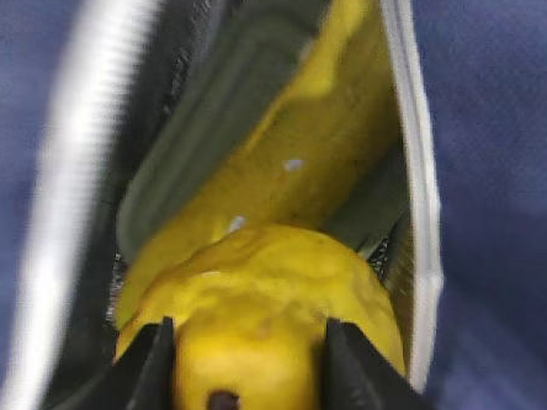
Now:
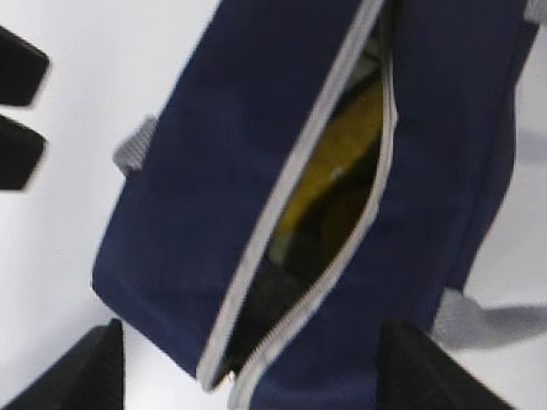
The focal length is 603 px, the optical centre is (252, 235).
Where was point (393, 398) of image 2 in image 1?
on the gripper
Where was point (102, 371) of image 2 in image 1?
on the gripper
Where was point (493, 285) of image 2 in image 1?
out of view
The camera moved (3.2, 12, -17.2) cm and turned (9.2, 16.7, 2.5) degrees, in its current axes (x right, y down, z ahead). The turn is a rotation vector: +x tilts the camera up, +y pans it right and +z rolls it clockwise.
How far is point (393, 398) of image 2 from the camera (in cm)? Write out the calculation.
Match in image 1: it moves with the camera, so can't triangulate
Depth by eye ≈ 10.7 cm
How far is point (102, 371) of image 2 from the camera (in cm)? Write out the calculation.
Match in image 1: it moves with the camera, so can't triangulate
Depth by eye ≈ 10.2 cm
